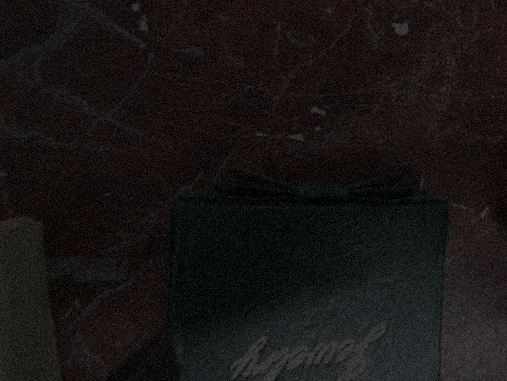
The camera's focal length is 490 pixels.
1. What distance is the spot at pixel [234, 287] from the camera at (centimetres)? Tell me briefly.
Around 15.5 centimetres.
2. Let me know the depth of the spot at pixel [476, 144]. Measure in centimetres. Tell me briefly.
Roughly 17.4 centimetres from the viewpoint.
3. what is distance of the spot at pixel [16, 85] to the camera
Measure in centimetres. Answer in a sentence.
The camera is 16.9 centimetres from the spot at pixel [16, 85].
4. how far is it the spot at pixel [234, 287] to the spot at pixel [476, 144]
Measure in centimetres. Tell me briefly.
Roughly 9.7 centimetres in a straight line.
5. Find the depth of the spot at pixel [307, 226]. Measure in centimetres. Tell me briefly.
Close to 15.3 centimetres.
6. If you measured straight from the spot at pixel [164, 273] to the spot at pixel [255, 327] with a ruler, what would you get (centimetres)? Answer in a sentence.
It comes to 3.6 centimetres.
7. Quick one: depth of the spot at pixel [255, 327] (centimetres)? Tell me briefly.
15.6 centimetres or so.
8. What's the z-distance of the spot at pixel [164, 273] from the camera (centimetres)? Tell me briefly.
About 17.5 centimetres.
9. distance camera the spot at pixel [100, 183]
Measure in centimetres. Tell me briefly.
Approximately 17.2 centimetres.
